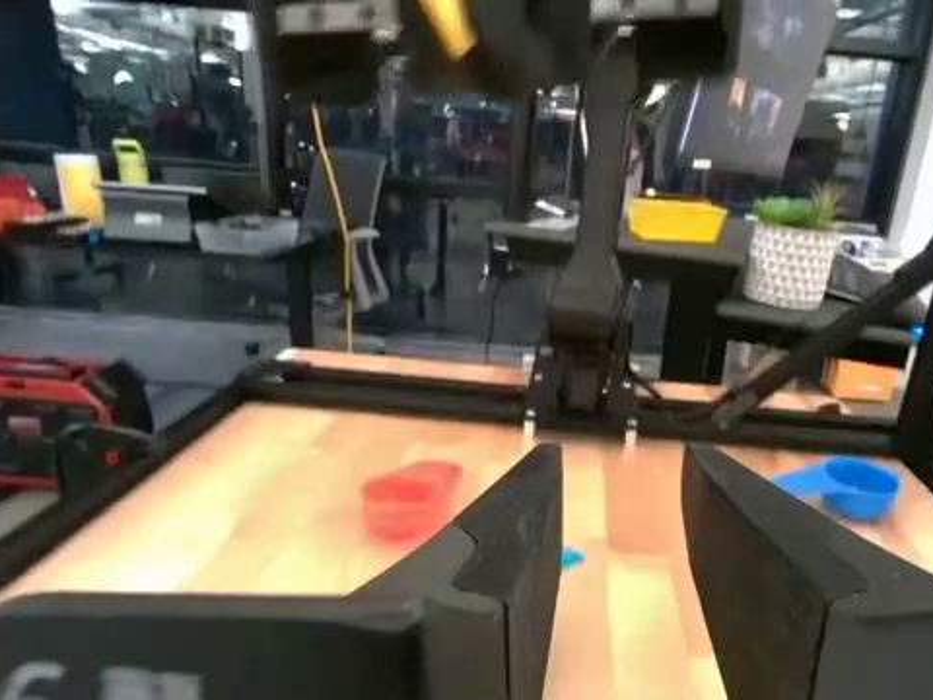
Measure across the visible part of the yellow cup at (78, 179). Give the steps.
Real size ≈ 19.3 cm
Edge pixels: (76, 154), (82, 216)
Apparent size = sqrt((82 - 76)^2 + (216 - 154)^2) = 62 px
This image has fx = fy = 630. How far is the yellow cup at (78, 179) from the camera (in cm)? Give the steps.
Distance from the camera = focal length * real size / apparent size = 630 * 19.3 / 62 = 196.1 cm
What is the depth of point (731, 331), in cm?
102.4
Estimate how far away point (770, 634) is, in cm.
7.0
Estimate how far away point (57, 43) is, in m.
3.10
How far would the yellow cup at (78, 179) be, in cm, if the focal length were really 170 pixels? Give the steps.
Distance from the camera = focal length * real size / apparent size = 170 * 19.3 / 62 = 52.9 cm
